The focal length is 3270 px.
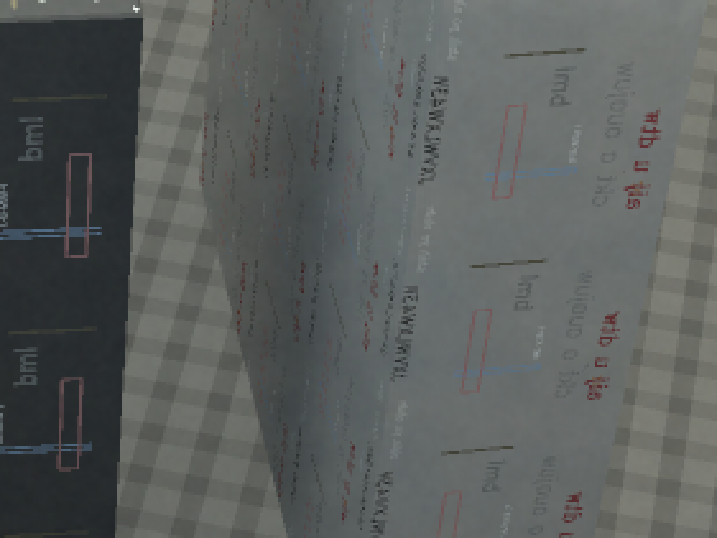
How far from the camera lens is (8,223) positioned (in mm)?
746

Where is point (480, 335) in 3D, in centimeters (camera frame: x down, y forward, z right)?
(1.5, 72.2, 2.7)

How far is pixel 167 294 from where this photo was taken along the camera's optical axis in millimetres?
930

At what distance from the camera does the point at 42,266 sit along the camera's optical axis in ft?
2.49

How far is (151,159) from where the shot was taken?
968 millimetres

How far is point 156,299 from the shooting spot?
0.93 m

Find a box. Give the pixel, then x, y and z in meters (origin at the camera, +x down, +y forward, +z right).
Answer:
(455, 105), at (-0.033, 0.670, 0.020)

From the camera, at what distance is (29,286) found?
76.2 centimetres

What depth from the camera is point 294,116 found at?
81.0 centimetres

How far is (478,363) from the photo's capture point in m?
0.73
